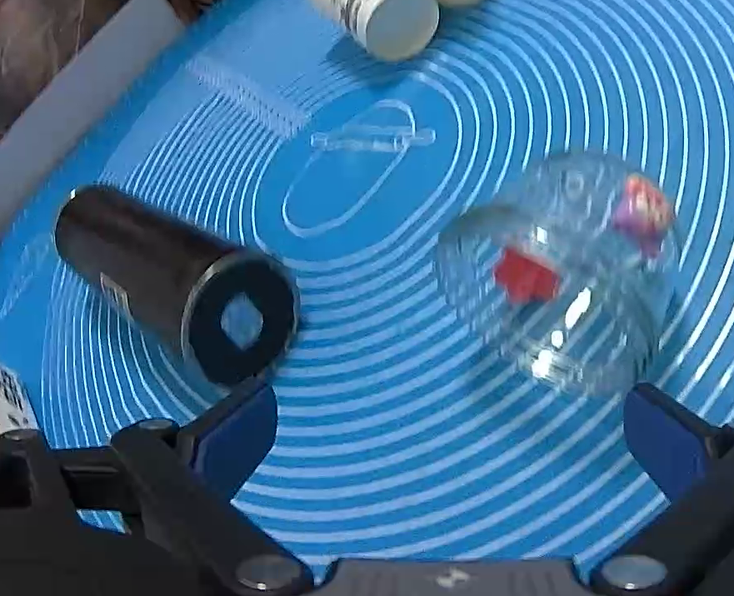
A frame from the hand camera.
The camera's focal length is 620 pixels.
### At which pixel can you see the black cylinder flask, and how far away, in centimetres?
x=172, y=273, 27.8 cm

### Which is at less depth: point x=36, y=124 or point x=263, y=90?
Point x=263, y=90.

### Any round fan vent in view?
No.

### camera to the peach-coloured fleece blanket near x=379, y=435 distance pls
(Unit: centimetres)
Not visible.

